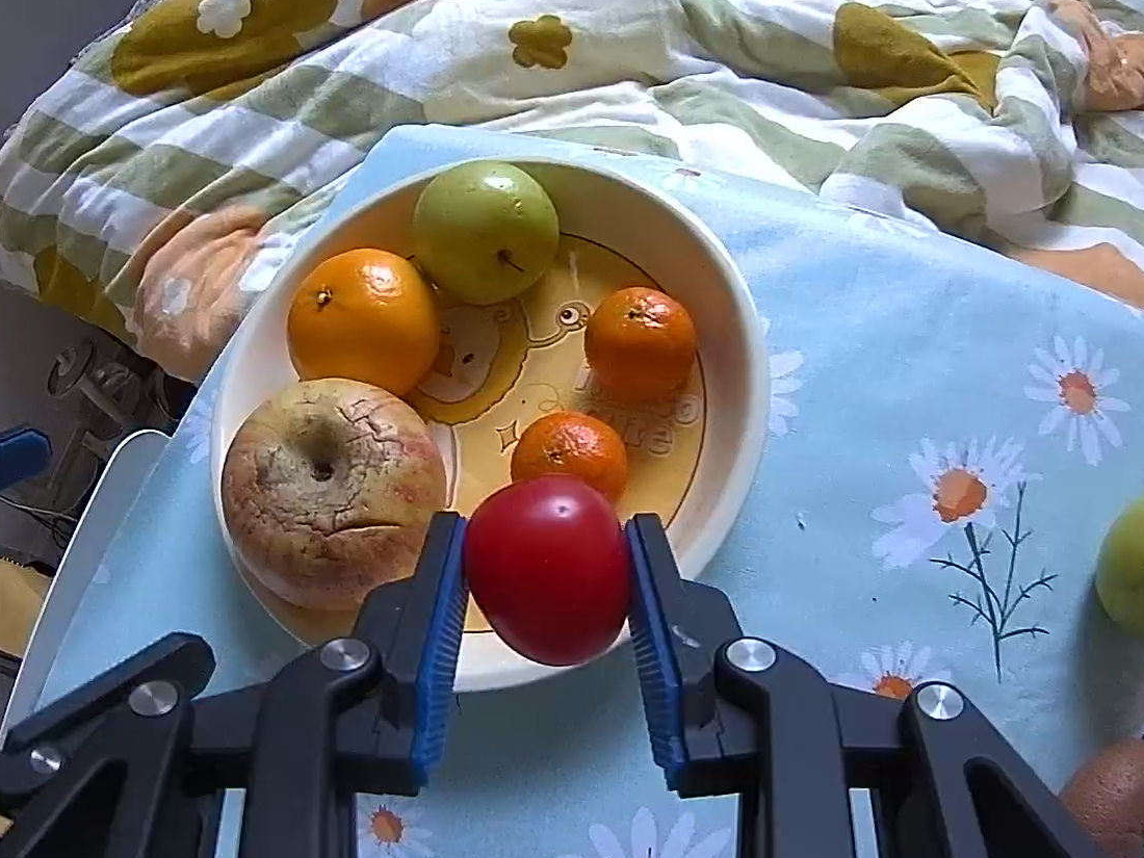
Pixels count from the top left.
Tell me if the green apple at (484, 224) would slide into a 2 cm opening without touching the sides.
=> no
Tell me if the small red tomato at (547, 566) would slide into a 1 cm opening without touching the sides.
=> no
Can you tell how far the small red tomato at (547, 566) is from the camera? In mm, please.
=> 104 mm
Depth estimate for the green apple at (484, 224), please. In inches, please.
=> 8.6 in
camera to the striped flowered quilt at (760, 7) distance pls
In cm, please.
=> 54.1 cm
